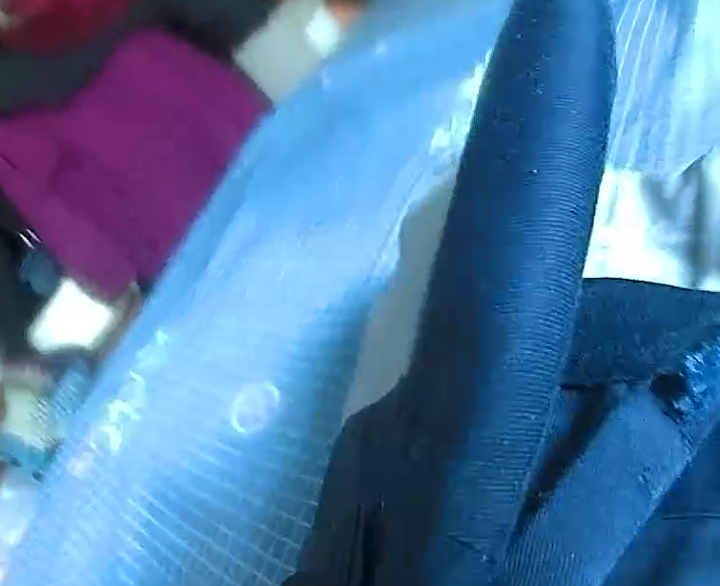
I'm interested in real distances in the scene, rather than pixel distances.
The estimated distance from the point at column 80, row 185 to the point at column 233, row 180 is 34.3 cm.
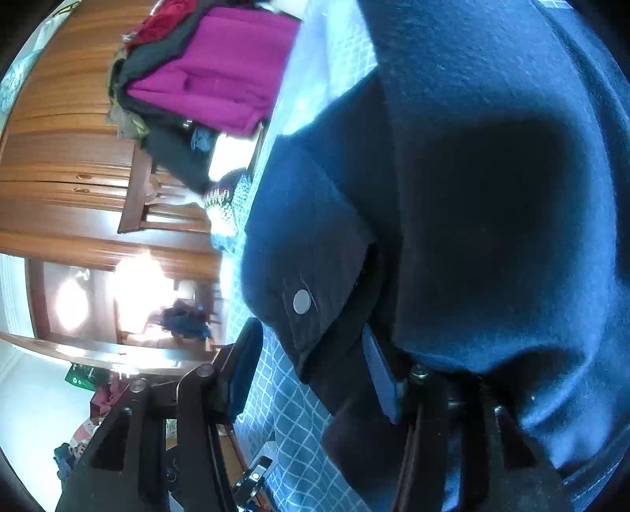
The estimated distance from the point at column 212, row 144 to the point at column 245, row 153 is 11.0 cm.
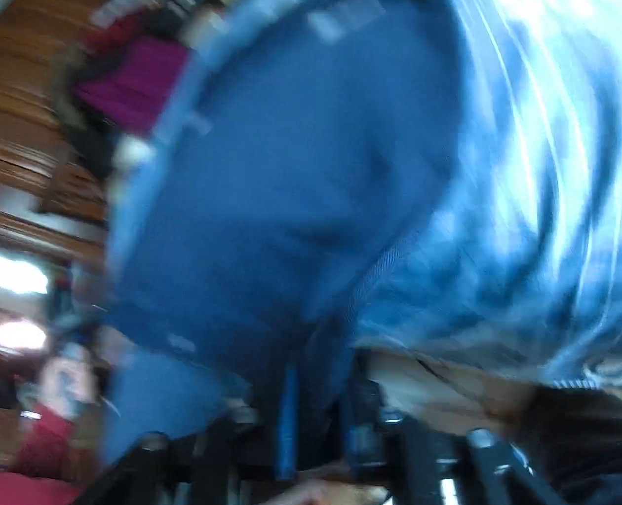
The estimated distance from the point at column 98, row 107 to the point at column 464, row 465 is 146.9 cm.
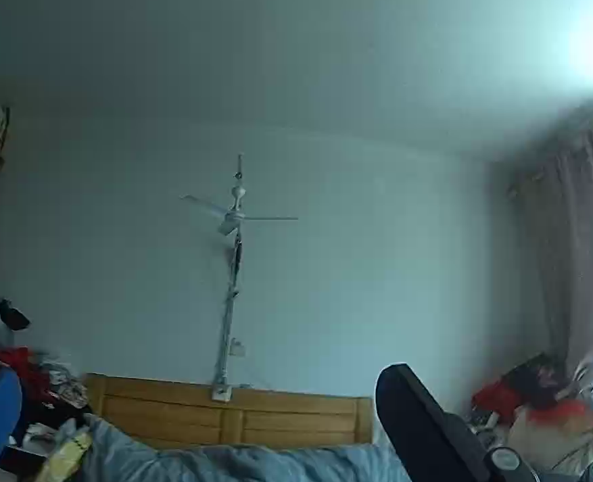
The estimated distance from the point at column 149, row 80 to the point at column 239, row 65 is 44.4 cm.
